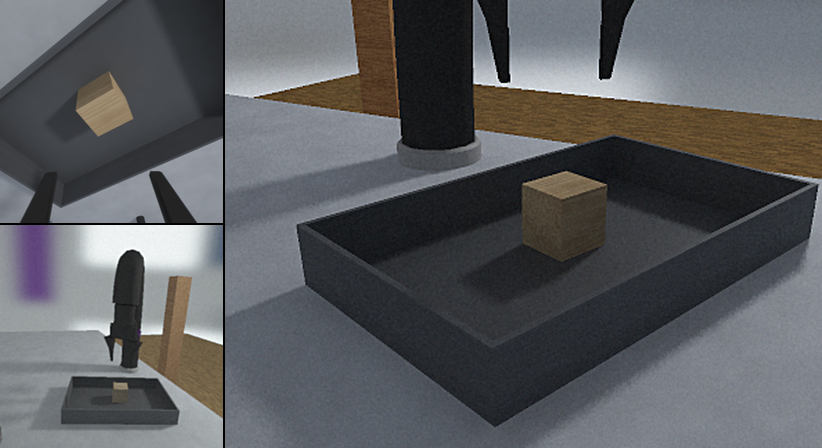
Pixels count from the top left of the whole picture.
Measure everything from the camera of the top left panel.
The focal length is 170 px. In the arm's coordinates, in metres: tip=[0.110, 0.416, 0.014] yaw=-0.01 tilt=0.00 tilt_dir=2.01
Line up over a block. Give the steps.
Block: at (102, 104)
Where the gripper would land: (98, 112)
Offset right in the picture ~ 0.005 m
Offset up in the picture ~ 0.008 m
Picture right, in the arm's axes = (cos(yaw), sin(yaw)) = (cos(-0.01), sin(-0.01)) = (1.000, -0.010)
Picture up, in the arm's axes = (-sin(yaw), cos(yaw)) = (0.010, 1.000)
Move = offset right * picture right + offset up * picture up = 0.005 * (1.000, -0.010) + 0.008 * (0.010, 1.000) = (0.005, 0.008) m
New position = tip + move = (0.110, 0.416) + (0.005, 0.008) = (0.115, 0.424) m
Distance to move = sqrt(0.005**2 + 0.008**2) = 0.009 m
Lined up to begin with (within 0.02 m)? 0.009 < 0.02, so yes
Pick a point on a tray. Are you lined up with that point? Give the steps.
Tray: at (157, 80)
Where the gripper would land: (98, 112)
Offset right in the picture ~ 0.075 m
Offset up in the picture ~ 0.015 m
Picture right, in the arm's axes = (cos(yaw), sin(yaw)) = (cos(-0.01), sin(-0.01)) = (1.000, -0.010)
Picture up, in the arm's axes = (-sin(yaw), cos(yaw)) = (0.010, 1.000)
Move = offset right * picture right + offset up * picture up = 0.075 * (1.000, -0.010) + 0.015 * (0.010, 1.000) = (0.075, 0.014) m
New position = tip + move = (0.110, 0.416) + (0.075, 0.014) = (0.185, 0.430) m
Distance to move = sqrt(0.075**2 + 0.014**2) = 0.076 m
Lined up (within 0.02 m)? 0.076 >= 0.02, so no
